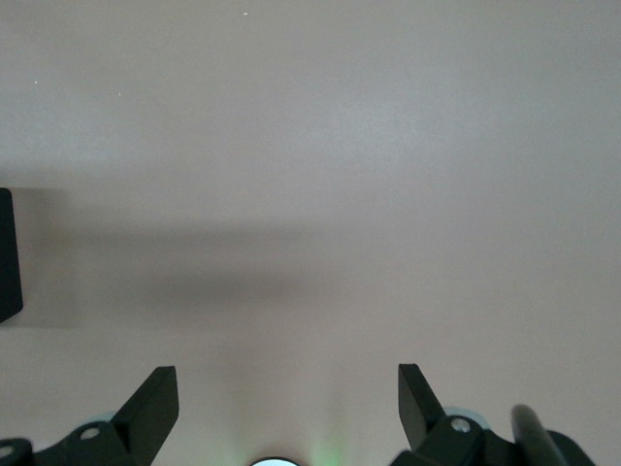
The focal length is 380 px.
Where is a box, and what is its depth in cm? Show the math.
Location: (5, 252)
Endpoints: (11, 194), (11, 316)
Size in pixels = 316 - 194 = 122 px
Actual size ~ 21.3 cm
Distance = focal length * actual size / size in pixels = 380 * 21.3 / 122 = 66.3 cm
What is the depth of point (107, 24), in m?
0.59
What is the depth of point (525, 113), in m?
0.60
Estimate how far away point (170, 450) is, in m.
0.72
